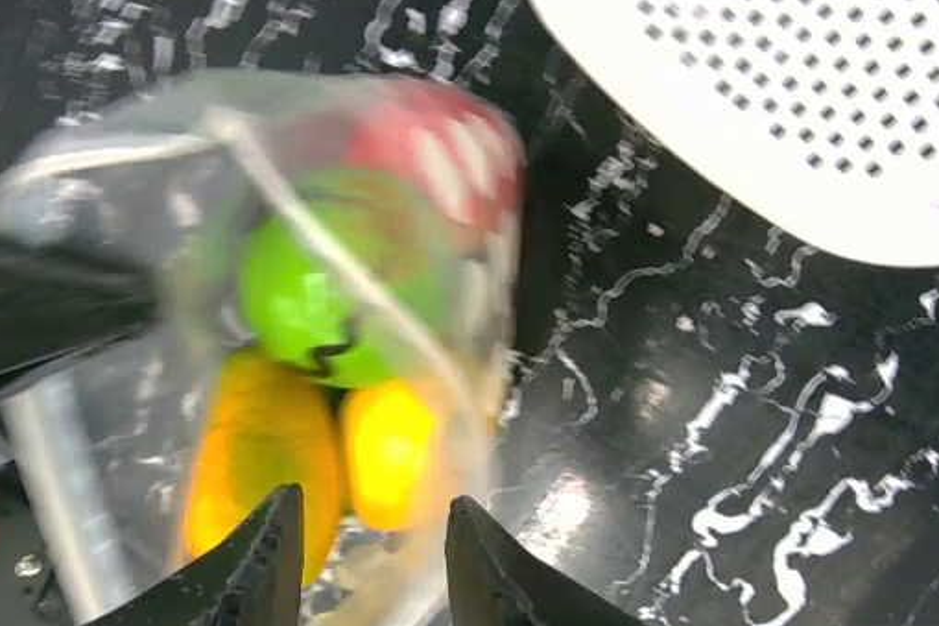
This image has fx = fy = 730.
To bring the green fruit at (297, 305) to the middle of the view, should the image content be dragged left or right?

right

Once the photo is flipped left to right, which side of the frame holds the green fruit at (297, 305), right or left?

right

